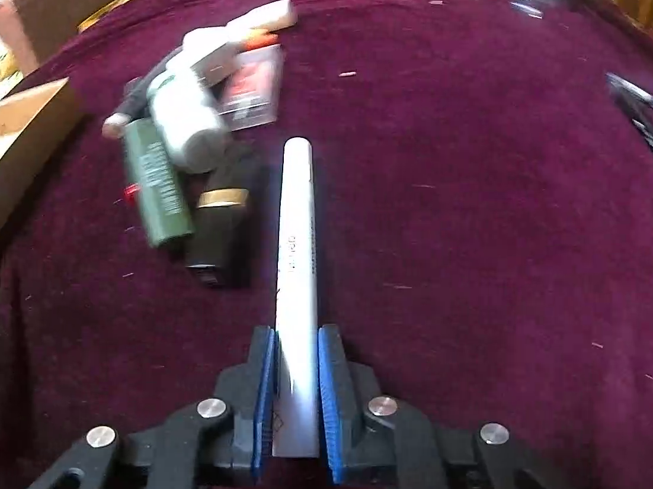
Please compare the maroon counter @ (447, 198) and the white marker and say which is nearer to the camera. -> The white marker is in front.
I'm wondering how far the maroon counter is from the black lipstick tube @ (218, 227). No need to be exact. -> Just about 4 in.
